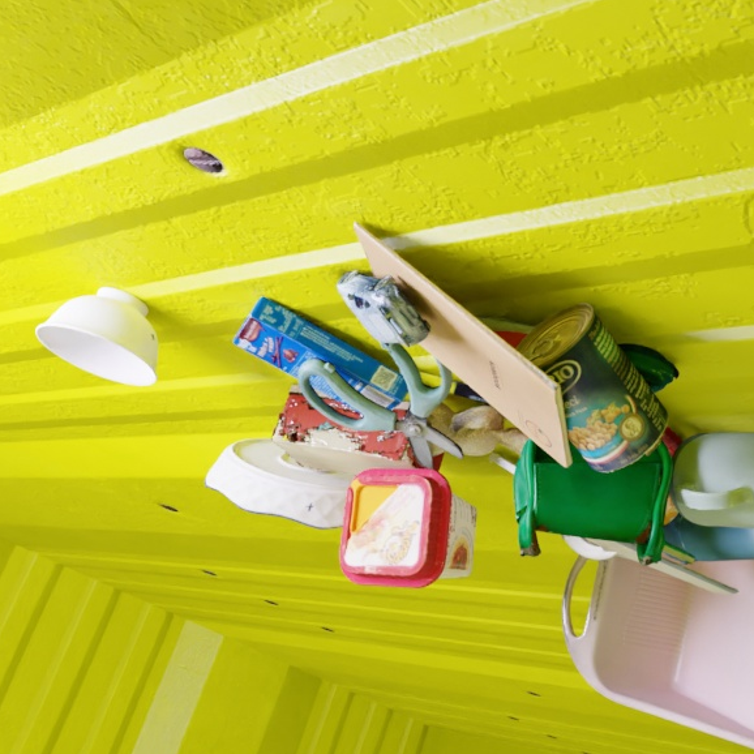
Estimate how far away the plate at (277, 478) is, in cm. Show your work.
Edges: (215, 460), (342, 523)
Real span ≈ 15.8 cm
Apparent span = sqrt((342 - 215)^2 + (523 - 460)^2) = 142 px
Focal length ≈ 1200 px
Depth = focal length * real span / apparent span = 1200 * 15.8 / 142 = 133.5 cm
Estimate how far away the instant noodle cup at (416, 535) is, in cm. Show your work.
Edges: (342, 528), (476, 528)
Real span ≈ 13.5 cm
Apparent span = 476 - 342 = 134 px
Depth = focal length * real span / apparent span = 1200 * 13.5 / 134 = 120.9 cm
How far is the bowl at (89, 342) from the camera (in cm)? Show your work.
Edges: (35, 336), (157, 337)
Real span ≈ 11.8 cm
Apparent span = sqrt((157 - 35)^2 + (337 - 336)^2) = 122 px
Depth = focal length * real span / apparent span = 1200 * 11.8 / 122 = 116.1 cm
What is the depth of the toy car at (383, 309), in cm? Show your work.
Edges: (352, 271), (411, 346)
Real span ≈ 7.4 cm
Apparent span = sqrt((411 - 352)^2 + (346 - 271)^2) = 95 px
Depth = focal length * real span / apparent span = 1200 * 7.4 / 95 = 93.5 cm
